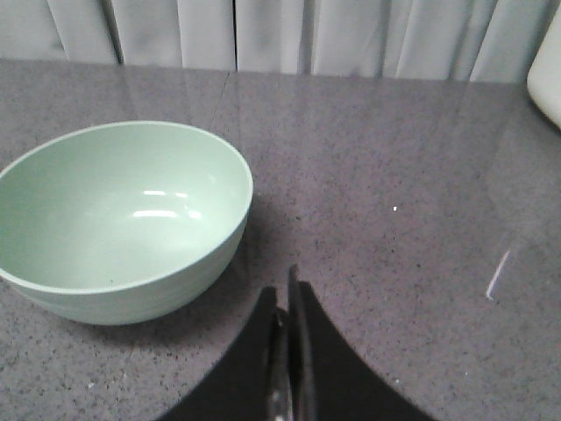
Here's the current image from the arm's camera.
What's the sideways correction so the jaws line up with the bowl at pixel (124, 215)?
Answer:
Best guess: 15.2 centimetres to the left.
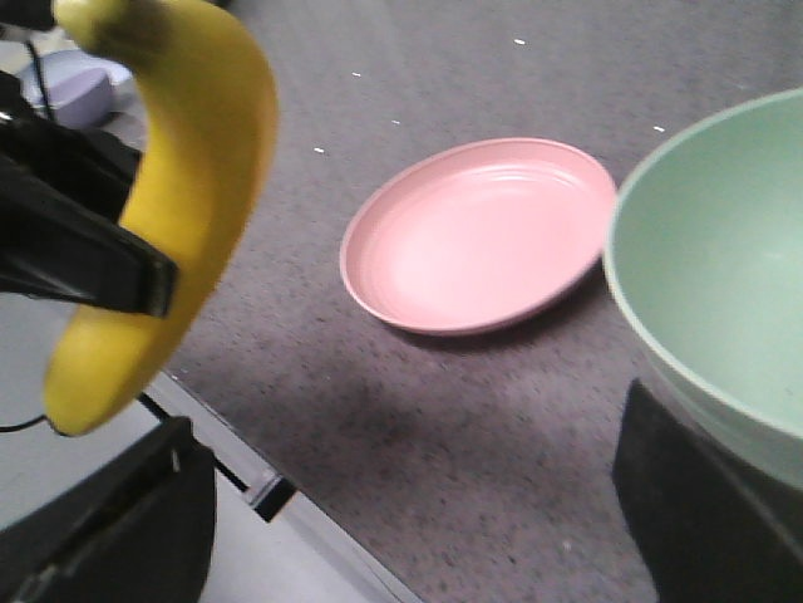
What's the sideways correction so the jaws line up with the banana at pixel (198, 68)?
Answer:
Best guess: 5.6 centimetres to the left.
